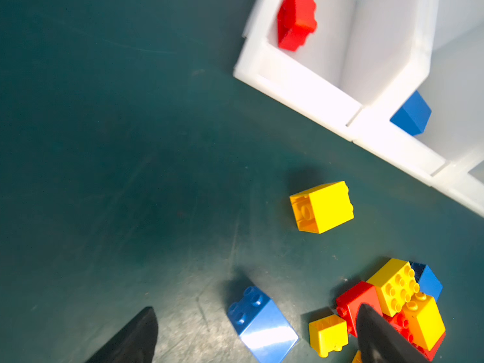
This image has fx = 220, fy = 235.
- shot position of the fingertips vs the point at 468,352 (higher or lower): higher
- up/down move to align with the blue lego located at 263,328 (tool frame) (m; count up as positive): -0.067
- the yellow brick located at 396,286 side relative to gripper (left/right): right
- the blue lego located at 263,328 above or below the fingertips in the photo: below
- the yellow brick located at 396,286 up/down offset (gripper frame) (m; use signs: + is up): -0.103
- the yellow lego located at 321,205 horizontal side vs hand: right
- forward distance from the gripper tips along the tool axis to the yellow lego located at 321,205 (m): 0.088
